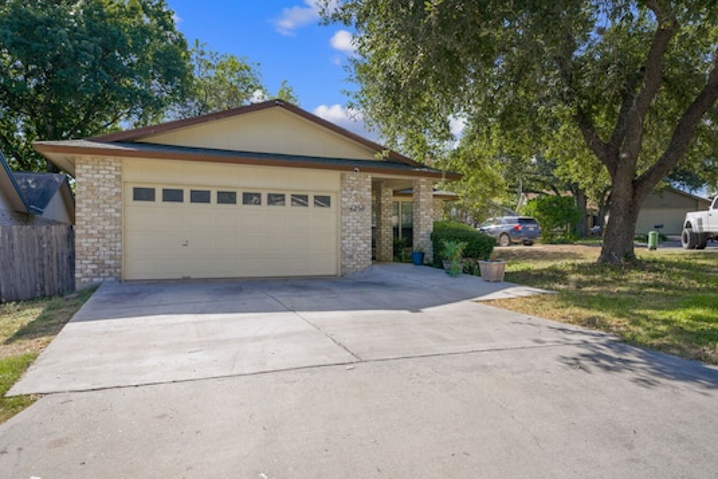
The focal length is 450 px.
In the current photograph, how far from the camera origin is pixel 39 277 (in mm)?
9609

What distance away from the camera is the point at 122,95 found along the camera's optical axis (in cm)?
2016

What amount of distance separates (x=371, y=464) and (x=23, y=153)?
92.4ft

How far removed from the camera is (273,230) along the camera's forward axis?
38.0ft

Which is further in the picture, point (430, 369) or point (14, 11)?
point (14, 11)

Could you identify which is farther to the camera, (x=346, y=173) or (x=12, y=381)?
(x=346, y=173)

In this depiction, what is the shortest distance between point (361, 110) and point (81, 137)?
1797 cm

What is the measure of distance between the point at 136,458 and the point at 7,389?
6.59ft

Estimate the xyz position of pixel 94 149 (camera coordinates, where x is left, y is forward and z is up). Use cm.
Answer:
(560, 953, 191)

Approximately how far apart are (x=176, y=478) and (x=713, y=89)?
13.5m

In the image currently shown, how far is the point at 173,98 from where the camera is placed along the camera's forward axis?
22.8m

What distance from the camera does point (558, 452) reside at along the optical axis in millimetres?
3004

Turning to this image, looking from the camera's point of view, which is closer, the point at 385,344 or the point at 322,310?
the point at 385,344

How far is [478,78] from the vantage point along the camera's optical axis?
8.69m

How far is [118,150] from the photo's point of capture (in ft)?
31.9

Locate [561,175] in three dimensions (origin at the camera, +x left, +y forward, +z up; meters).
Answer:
(-12.07, 26.94, 3.85)

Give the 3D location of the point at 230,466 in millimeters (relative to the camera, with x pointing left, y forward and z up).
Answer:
(797, 2802, -1401)

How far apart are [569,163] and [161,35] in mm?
20339

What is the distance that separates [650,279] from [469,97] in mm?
6160

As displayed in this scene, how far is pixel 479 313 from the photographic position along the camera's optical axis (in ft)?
24.3

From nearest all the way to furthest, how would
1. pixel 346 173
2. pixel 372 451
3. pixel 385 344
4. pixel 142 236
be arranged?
1. pixel 372 451
2. pixel 385 344
3. pixel 142 236
4. pixel 346 173

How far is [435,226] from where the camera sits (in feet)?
48.2

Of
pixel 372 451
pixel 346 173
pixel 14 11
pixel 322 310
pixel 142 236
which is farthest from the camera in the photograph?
pixel 14 11
